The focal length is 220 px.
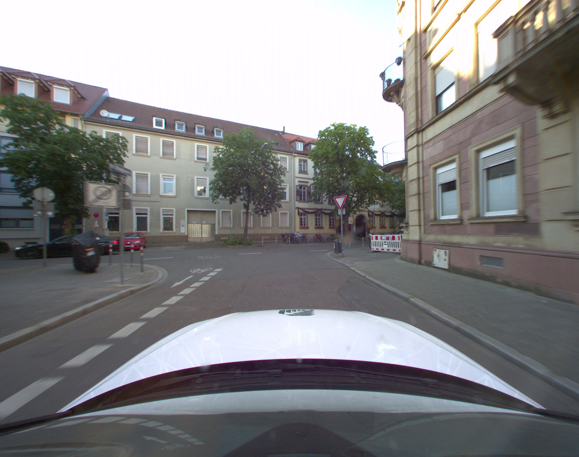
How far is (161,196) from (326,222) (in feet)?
69.3

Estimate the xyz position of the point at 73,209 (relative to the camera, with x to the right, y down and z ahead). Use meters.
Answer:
(-15.42, -1.25, 15.17)

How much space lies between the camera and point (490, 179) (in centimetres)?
634

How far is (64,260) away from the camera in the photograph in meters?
12.1

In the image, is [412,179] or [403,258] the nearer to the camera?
[412,179]

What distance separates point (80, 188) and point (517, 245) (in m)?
25.3

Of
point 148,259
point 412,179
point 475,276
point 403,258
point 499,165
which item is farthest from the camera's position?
point 148,259

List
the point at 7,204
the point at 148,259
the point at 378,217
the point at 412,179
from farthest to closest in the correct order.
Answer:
the point at 378,217 → the point at 7,204 → the point at 148,259 → the point at 412,179

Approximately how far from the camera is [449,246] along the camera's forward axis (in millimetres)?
6881

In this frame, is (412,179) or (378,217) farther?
(378,217)

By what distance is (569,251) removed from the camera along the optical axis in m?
3.96

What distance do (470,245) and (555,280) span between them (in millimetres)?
2086

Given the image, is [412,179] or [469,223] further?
[412,179]

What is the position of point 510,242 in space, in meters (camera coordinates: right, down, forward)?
(5.11, 0.34, 5.10)

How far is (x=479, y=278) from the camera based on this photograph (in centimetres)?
579

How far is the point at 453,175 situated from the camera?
701 centimetres

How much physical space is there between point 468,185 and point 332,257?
23.4 feet

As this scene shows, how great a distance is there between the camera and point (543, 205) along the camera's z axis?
14.3 feet

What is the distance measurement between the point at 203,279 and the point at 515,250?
8192 mm

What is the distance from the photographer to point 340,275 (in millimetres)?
7301

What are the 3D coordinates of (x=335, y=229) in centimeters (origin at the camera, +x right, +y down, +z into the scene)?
(632, 40, 3286)

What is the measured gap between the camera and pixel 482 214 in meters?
6.03

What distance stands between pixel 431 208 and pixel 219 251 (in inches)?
522
